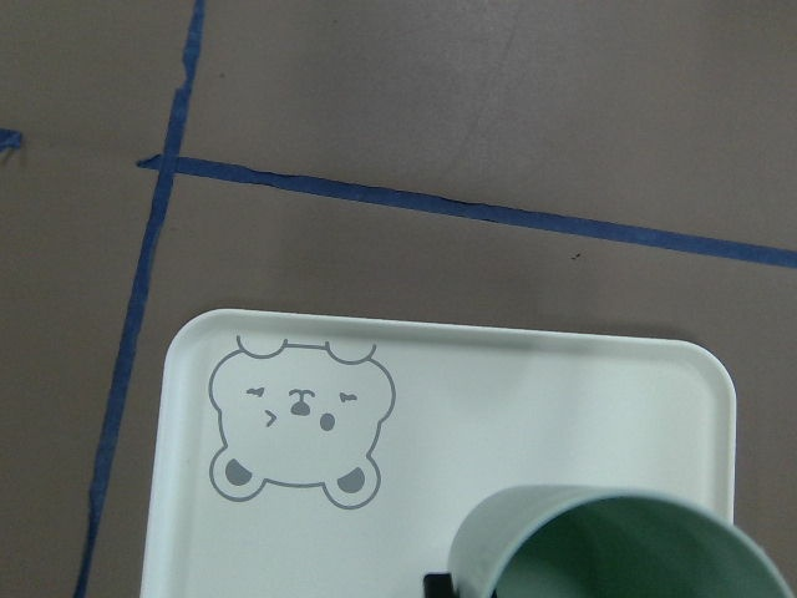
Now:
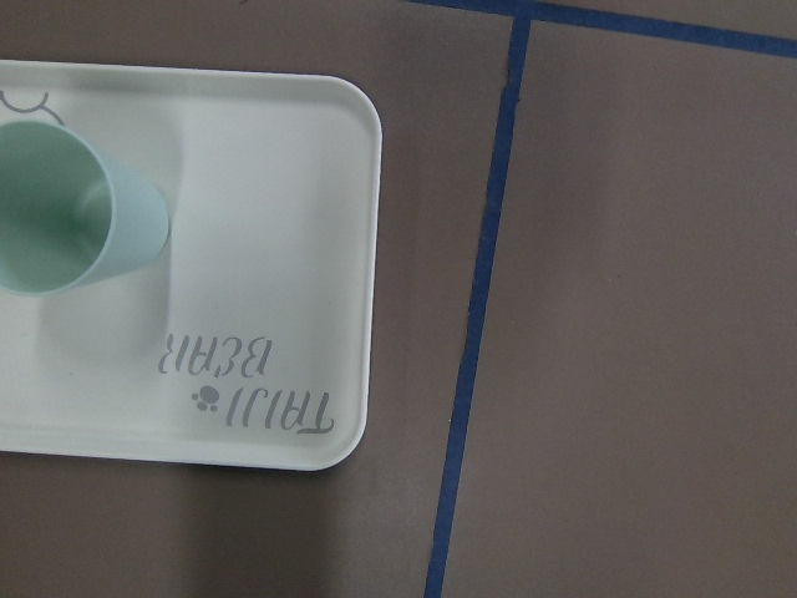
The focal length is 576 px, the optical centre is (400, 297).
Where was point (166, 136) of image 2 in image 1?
[496, 390]
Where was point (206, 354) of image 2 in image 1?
out of view
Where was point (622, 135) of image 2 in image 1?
out of view
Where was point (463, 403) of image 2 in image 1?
out of view
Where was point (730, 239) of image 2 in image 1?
out of view
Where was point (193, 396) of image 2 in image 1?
out of view
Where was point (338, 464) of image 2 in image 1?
out of view
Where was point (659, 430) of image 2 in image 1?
out of view
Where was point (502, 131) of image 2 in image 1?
out of view
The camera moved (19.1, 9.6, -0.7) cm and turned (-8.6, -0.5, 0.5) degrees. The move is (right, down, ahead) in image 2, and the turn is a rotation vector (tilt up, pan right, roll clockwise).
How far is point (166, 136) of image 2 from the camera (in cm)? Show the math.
In image 1: (496, 390)
Lens distortion: small
Corrected for the turn = (496, 390) rotated by (8.6, 0.5, -0.5) degrees = (500, 302)
Parallax in x = 500 - 166 = 334 px
Pixels from centre = 500 - 400 = 100 px
Depth = (focal length × move right - pixels from centre × move ahead) / parallax = (576 × 19.1 - 100 × (-0.7)) / 334 = (11001.6 - (-70)) / 334 = 11071.6 / 334 = 33.1 cm
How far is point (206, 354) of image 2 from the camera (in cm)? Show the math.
In image 1: out of view, so can't triangulate
Estimated depth ≈ 33.7 cm
